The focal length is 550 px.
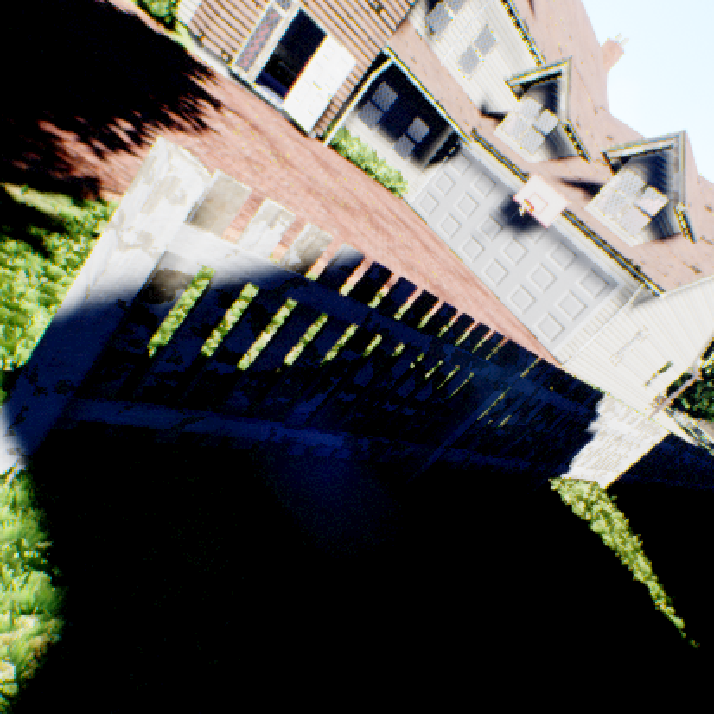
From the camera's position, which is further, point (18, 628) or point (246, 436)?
point (246, 436)

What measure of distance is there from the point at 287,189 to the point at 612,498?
7749 mm

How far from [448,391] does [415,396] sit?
293 millimetres

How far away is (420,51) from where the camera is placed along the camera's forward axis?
18.4m

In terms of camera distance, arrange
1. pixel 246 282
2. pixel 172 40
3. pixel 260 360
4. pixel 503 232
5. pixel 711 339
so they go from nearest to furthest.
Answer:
pixel 246 282 < pixel 260 360 < pixel 172 40 < pixel 503 232 < pixel 711 339

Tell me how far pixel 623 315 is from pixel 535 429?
1287cm

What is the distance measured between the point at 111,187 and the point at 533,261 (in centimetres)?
1468

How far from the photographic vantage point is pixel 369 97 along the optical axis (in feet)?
62.6

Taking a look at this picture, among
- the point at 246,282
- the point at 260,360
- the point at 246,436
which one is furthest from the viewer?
the point at 246,436

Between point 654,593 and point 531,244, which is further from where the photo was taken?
point 531,244

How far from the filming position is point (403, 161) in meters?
21.5

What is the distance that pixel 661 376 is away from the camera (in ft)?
72.5

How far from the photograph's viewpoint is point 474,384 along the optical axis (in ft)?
12.4

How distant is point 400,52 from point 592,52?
1547 cm

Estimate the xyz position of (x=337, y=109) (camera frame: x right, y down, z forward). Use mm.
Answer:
(-451, -7304, 17622)

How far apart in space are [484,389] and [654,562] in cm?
491

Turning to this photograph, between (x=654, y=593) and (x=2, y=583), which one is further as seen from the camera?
(x=654, y=593)

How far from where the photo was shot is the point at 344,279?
8.20 ft

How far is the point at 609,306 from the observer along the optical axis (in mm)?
16244

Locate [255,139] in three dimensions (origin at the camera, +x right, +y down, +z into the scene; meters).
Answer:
(-1.99, -4.37, 12.14)

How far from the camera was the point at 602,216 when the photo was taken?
17.2 m

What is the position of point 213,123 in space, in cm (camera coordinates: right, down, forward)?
(-253, -418, 1096)

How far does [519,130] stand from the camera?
69.1ft
